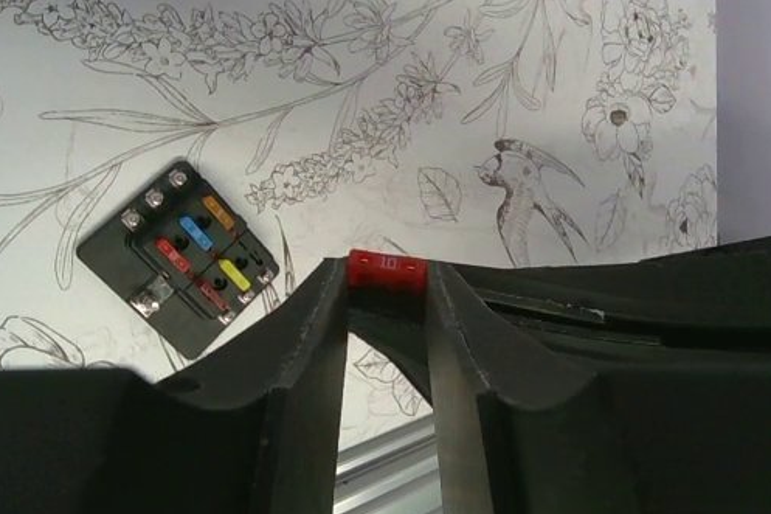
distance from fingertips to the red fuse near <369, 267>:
2 millimetres
